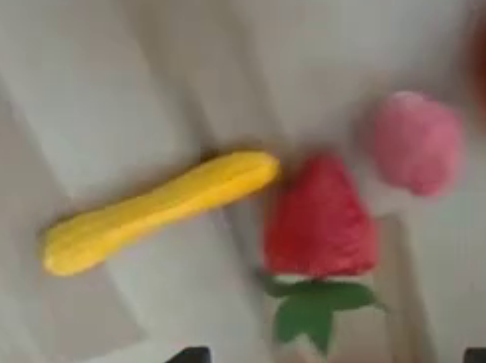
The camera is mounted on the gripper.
Teleop here, how wide is the red strawberry located at (320, 229) so I can set the jaws, in inches? Digits only.
Answer: 1
At what distance from the camera does the red strawberry located at (320, 229) appear, in inches? Digits only.
Answer: 7
